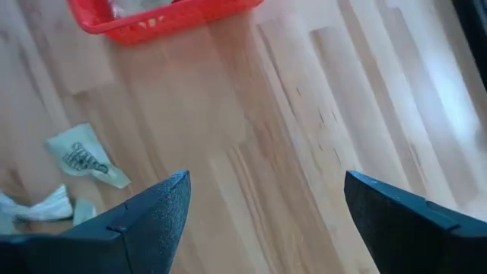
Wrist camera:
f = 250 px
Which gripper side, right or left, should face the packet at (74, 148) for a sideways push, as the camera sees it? left
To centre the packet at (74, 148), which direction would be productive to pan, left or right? left
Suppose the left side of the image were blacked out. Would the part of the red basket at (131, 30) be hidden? yes
